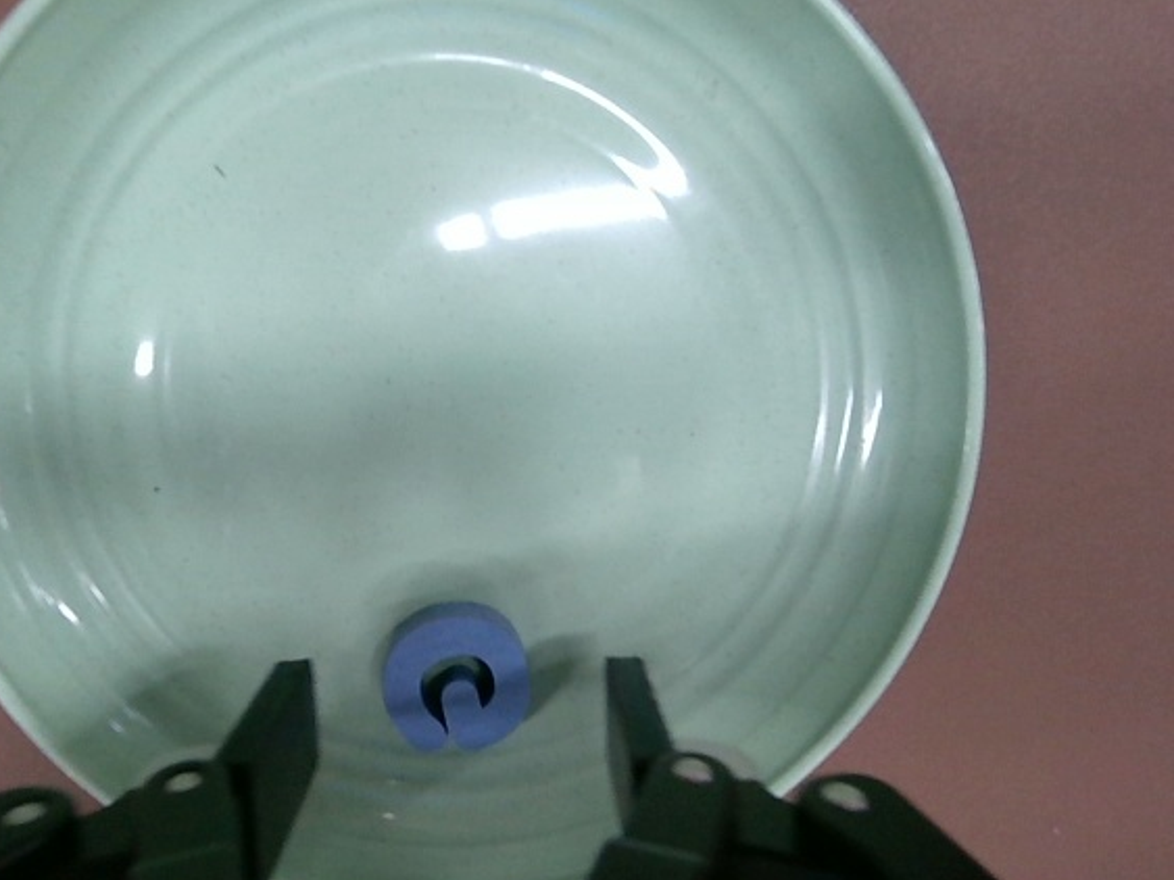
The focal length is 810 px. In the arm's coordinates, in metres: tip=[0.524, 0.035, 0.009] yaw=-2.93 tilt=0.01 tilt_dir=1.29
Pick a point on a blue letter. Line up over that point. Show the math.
Blue letter: at (453, 680)
Going straight down, the gripper lands at: (459, 688)
Error right in the picture ~ -0.002 m
Error up in the picture ~ 0.001 m
Picture right, in the arm's axes = (cos(yaw), sin(yaw)) = (cos(-2.93), sin(-2.93)) = (-0.978, -0.210)
Picture up, in the arm's axes = (-sin(yaw), cos(yaw)) = (0.210, -0.978)
Move = error right * picture right + error up * picture up = -0.002 * (-0.978, -0.210) + 0.001 * (0.210, -0.978) = (0.002, -0.001) m
Goal = tip + move = (0.524, 0.035) + (0.002, -0.001) = (0.526, 0.034) m
Length of the move = sqrt(0.002**2 + (-0.001)**2) = 0.002 m
Lined up already (within 0.02 m)? 0.002 < 0.02, so yes
